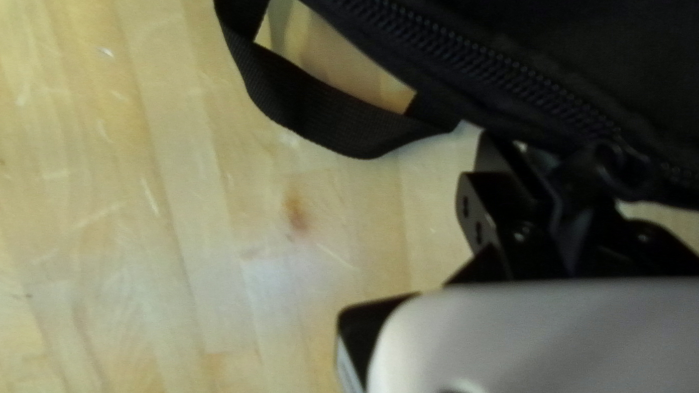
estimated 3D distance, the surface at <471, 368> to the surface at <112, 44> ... 212 millimetres
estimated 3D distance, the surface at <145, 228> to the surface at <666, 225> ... 262 millimetres
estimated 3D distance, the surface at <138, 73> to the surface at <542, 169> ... 176 millimetres
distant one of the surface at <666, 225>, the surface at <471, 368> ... the surface at <666, 225>
